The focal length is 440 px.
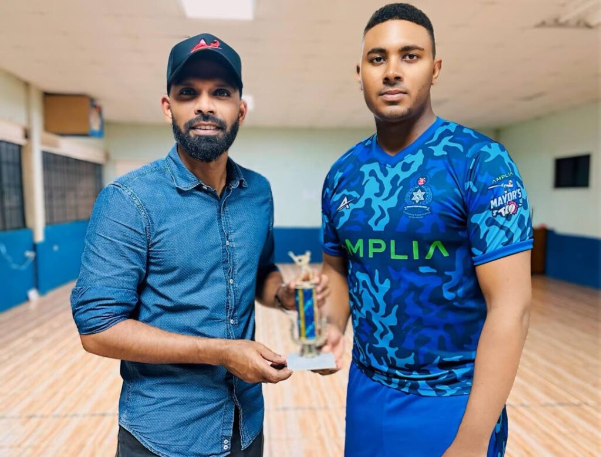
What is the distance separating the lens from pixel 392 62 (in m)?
1.07

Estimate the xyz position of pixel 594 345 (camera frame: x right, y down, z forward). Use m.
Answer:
(2.89, 1.15, 4.32)

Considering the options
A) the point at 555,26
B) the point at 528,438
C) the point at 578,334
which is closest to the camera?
the point at 528,438

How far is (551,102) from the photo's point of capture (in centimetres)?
700

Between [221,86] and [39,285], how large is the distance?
629 centimetres

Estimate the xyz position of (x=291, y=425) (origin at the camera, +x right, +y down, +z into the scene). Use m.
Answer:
(-0.05, 1.26, 2.82)

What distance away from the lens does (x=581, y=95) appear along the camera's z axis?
6.57m

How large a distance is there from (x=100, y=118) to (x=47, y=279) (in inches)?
103

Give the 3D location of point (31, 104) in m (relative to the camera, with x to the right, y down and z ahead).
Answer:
(-3.67, -1.69, 6.01)

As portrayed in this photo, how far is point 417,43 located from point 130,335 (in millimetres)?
980

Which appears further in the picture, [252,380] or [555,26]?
[555,26]

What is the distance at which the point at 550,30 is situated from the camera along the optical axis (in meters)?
4.02

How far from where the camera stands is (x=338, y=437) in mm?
2666

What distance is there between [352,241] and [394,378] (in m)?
0.36

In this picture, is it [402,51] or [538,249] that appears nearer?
[402,51]

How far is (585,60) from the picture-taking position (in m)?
4.90

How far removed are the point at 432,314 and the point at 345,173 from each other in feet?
1.45

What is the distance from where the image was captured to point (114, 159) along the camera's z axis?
29.5ft

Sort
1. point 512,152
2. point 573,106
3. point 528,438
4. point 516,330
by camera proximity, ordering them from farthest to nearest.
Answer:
point 512,152 → point 573,106 → point 528,438 → point 516,330

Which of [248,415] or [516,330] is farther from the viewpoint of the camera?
[248,415]

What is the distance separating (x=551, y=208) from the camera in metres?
8.21

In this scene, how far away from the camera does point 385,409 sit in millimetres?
1122

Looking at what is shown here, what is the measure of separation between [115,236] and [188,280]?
0.69ft
